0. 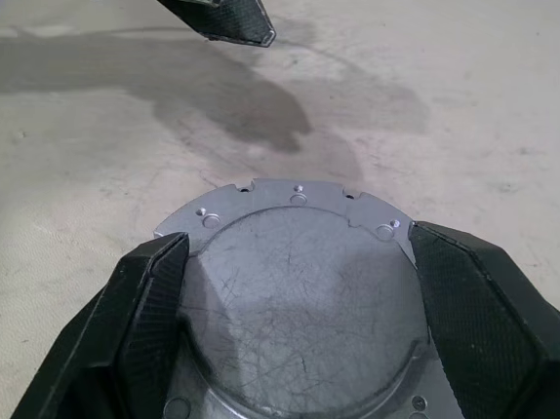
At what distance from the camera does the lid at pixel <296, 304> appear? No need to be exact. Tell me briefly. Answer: Looks like 9 cm.
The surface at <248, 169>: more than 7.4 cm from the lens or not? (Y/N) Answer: Y
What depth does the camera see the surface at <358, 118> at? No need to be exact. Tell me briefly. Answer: 21 cm, roughly.
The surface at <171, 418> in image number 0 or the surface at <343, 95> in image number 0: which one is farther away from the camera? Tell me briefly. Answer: The surface at <343, 95> in image number 0 is further away.
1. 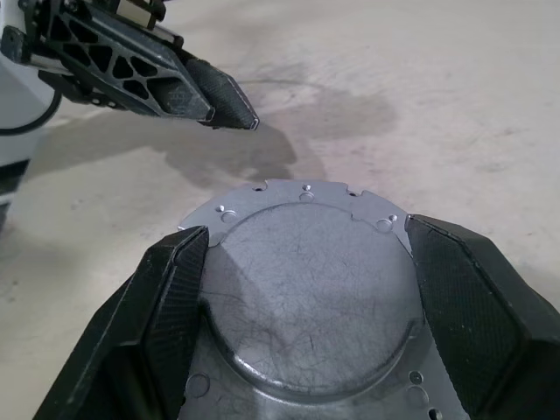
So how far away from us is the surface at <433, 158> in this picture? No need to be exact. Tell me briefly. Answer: Roughly 19 cm.
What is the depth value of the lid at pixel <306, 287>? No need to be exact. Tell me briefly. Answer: It's about 9 cm away.
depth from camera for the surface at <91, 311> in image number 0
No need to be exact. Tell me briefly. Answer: The depth is 6 cm.
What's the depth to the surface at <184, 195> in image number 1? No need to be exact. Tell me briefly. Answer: The camera is 20 cm from the surface at <184, 195> in image number 1.
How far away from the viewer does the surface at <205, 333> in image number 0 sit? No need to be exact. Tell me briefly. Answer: The depth is 9 cm.
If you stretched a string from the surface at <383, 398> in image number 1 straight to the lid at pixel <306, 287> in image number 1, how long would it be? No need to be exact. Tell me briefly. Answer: Best guess: 3 cm.
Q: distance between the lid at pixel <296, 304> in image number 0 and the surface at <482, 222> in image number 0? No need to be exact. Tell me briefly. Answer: It's about 11 cm.
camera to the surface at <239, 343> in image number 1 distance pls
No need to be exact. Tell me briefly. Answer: That's 8 cm.
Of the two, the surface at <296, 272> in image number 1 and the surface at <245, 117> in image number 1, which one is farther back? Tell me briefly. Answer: The surface at <245, 117> in image number 1 is further away.
